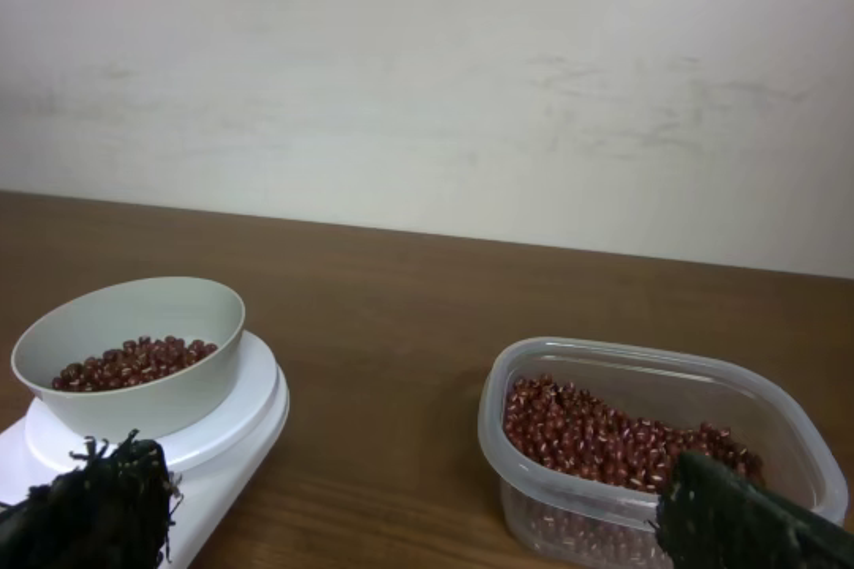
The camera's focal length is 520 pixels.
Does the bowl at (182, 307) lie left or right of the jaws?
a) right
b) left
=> b
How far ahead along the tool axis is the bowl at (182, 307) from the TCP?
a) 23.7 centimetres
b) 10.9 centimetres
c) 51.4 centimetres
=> a
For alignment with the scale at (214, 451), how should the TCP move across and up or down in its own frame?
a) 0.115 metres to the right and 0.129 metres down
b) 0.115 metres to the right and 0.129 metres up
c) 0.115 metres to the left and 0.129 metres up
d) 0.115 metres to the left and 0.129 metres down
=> d
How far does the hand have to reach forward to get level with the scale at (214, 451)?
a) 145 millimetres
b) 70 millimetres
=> a
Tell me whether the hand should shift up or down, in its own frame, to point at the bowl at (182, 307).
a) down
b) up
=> a
